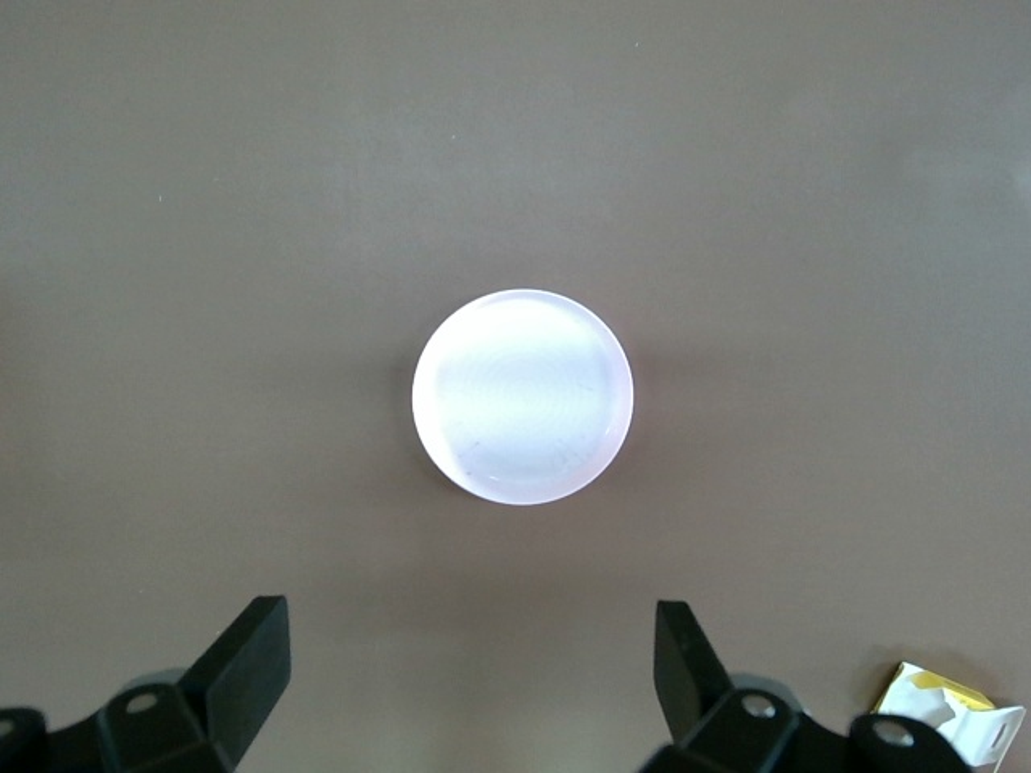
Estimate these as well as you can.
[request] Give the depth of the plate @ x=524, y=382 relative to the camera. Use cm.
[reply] 53.5 cm
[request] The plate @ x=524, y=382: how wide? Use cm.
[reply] 18.5 cm
